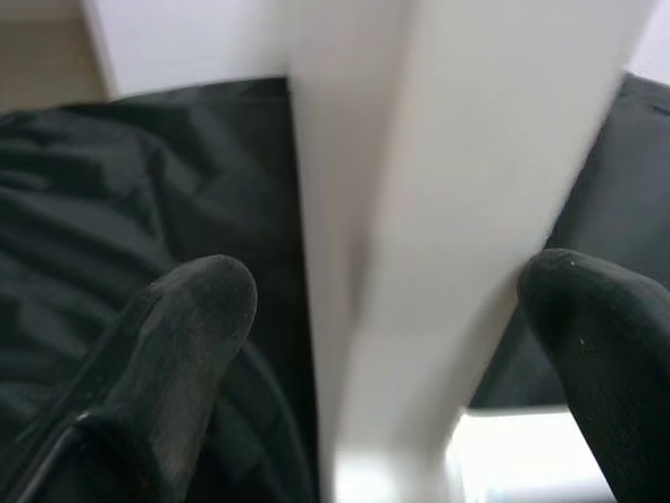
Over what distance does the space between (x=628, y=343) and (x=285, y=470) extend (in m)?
0.144

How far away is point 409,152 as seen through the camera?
3.15 inches

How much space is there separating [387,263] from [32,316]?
0.705 ft

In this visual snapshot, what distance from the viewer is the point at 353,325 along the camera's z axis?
0.108 meters

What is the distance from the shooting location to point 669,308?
6.6 cm

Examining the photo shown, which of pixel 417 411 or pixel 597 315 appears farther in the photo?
pixel 417 411

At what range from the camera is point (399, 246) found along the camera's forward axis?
3.54 inches

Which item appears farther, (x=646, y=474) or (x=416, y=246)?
(x=416, y=246)

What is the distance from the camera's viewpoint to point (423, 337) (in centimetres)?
10.4

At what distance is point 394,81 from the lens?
0.079 meters

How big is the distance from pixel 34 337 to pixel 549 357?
22.7 cm

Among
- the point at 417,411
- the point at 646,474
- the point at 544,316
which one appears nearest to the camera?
the point at 646,474

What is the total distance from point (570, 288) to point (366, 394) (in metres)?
0.059

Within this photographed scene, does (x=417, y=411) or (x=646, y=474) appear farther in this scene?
(x=417, y=411)

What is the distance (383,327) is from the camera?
4.07 inches

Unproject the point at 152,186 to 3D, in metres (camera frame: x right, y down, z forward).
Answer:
(-0.132, -0.047, 0.337)

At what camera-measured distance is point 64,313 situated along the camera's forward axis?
9.20 inches

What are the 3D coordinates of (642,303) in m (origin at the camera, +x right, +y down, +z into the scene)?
(0.046, 0.008, 0.067)

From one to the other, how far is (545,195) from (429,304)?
3.2cm

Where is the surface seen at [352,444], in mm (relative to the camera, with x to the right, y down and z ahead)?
(5, 56, 133)

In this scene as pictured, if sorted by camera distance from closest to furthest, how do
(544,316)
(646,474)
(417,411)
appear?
(646,474)
(544,316)
(417,411)

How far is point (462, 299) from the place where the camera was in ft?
0.319

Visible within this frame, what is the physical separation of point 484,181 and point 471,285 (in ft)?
0.076
